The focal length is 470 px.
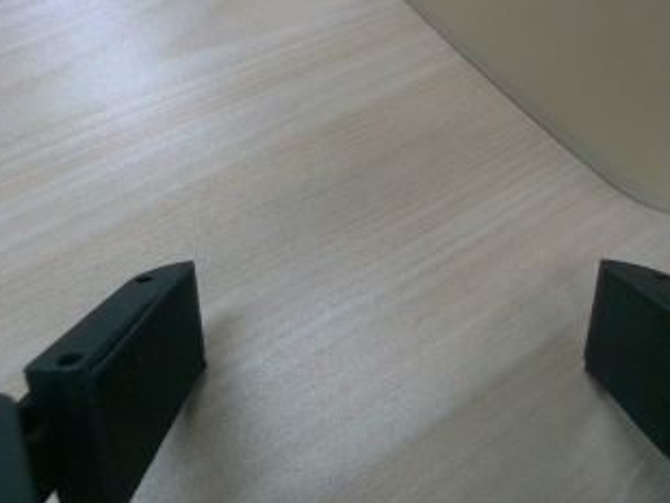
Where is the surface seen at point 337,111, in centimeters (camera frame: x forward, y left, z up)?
(13.5, -0.1, 4.0)

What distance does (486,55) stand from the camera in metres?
0.134

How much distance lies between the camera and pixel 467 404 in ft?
0.313

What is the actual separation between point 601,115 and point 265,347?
0.317 feet

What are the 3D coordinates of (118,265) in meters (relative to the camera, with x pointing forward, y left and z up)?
(0.114, 0.051, -0.003)

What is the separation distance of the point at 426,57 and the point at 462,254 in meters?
0.070

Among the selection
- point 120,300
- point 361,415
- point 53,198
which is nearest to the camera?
point 120,300

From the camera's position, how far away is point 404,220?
4.61 inches

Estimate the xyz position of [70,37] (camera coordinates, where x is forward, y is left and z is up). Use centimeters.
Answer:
(15.4, 8.5, 6.9)

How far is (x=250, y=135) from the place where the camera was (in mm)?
132

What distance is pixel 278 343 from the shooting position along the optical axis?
103 mm

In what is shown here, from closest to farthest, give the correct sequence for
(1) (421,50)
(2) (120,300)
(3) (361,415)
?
(2) (120,300) → (3) (361,415) → (1) (421,50)

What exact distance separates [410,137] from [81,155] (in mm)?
90

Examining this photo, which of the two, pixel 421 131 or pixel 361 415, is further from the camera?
pixel 421 131

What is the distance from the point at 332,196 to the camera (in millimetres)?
121

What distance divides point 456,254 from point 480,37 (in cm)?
6.7

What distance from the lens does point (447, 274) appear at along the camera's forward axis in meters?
0.110

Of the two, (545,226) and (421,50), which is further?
(421,50)

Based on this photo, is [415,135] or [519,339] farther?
[415,135]

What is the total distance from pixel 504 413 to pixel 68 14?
179 mm

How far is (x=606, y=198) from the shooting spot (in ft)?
0.388

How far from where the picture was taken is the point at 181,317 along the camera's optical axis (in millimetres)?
80

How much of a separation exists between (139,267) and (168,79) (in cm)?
6.4
